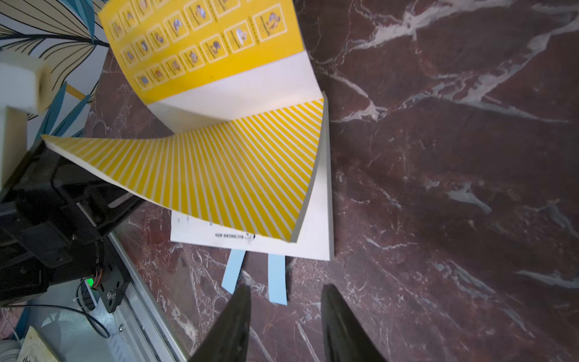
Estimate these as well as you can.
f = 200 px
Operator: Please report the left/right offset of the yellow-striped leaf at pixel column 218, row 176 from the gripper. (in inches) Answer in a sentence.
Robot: Seen from the wrist camera, the yellow-striped leaf at pixel column 218, row 176 is offset from the fingertips by 2.2 in to the left.
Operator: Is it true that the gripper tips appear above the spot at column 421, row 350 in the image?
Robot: Yes.
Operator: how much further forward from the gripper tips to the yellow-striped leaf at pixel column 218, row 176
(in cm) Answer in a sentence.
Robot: The approach depth from the fingertips to the yellow-striped leaf at pixel column 218, row 176 is about 8.8 cm.
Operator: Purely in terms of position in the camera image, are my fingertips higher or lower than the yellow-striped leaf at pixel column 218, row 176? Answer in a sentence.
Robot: The fingertips are lower in the camera image.
